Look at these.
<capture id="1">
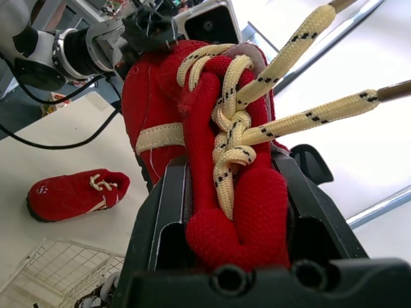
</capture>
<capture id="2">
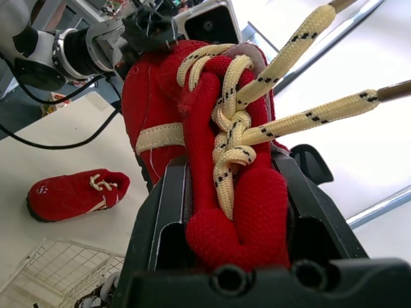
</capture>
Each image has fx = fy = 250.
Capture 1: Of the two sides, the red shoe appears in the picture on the left.
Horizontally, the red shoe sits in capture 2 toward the left.
